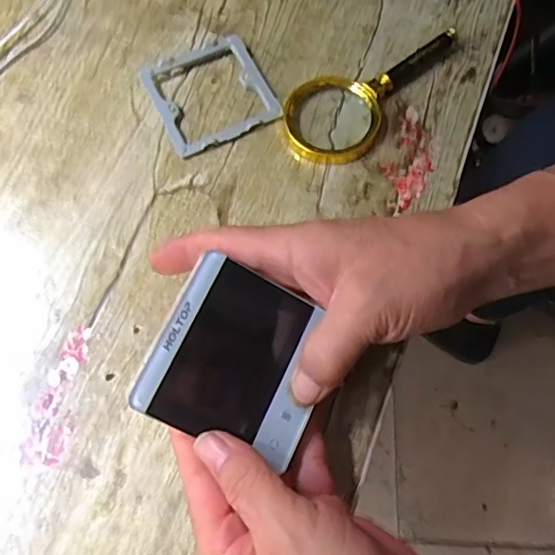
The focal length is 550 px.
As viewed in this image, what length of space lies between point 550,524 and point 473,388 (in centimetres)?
19.8

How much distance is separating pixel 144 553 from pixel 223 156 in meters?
0.26

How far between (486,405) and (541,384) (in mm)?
92

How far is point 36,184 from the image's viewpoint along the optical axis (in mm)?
390

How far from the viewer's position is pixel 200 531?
0.24 meters

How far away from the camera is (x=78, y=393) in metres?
0.34

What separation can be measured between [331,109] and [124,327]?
0.21 meters

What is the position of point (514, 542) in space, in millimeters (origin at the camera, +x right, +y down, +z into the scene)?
(312, 348, 727)

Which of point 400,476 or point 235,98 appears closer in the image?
point 235,98

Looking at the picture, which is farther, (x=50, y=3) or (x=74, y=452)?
(x=50, y=3)

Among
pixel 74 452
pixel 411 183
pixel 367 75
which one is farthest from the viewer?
pixel 367 75

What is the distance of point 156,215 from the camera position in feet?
1.22

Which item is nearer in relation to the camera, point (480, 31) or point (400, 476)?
point (480, 31)

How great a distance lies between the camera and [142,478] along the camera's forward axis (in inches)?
12.46

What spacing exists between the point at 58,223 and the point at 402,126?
0.25 metres

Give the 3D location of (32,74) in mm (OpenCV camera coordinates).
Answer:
(-191, -158, 431)

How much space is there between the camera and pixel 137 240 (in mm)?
369

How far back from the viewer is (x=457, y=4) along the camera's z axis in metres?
0.45

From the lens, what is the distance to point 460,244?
255 millimetres

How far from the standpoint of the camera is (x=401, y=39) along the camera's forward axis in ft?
1.45

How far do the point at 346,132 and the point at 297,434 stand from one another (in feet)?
0.74

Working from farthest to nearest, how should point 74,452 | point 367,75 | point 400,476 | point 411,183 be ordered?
1. point 400,476
2. point 367,75
3. point 411,183
4. point 74,452

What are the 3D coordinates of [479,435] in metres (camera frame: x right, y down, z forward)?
(0.284, 0.222, 0.778)
